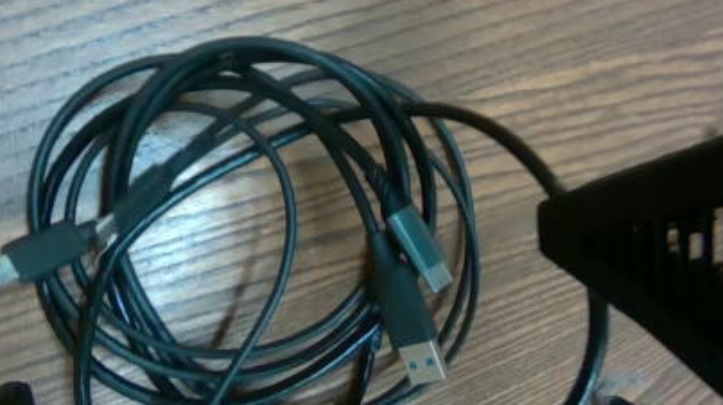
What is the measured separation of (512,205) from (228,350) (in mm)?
146

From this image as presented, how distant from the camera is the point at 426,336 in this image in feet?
0.598

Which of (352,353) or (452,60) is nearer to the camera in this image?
(352,353)

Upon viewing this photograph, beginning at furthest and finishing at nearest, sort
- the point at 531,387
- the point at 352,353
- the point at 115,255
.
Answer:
1. the point at 531,387
2. the point at 352,353
3. the point at 115,255

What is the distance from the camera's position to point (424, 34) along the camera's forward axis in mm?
260

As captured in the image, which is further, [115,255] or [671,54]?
[671,54]

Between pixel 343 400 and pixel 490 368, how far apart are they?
72mm

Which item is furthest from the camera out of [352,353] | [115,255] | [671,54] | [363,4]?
[671,54]

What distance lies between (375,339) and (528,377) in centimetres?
8.6

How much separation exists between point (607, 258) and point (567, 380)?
160 mm

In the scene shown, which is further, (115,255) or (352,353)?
(352,353)

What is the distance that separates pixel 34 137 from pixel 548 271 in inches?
8.83

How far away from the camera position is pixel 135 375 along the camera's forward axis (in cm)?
19.3

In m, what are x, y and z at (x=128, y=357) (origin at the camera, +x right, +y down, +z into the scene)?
(-0.076, 0.051, 0.184)

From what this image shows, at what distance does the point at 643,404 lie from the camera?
30.2 cm

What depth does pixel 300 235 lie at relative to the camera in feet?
0.739

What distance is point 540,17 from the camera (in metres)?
0.292

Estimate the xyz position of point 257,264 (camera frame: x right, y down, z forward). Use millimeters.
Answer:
(-39, 23, 216)

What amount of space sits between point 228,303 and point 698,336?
147mm

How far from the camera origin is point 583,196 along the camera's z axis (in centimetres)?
14.4

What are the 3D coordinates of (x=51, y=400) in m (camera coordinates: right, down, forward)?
(-0.101, 0.065, 0.180)

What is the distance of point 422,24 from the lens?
260 mm

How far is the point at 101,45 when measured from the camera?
197 mm
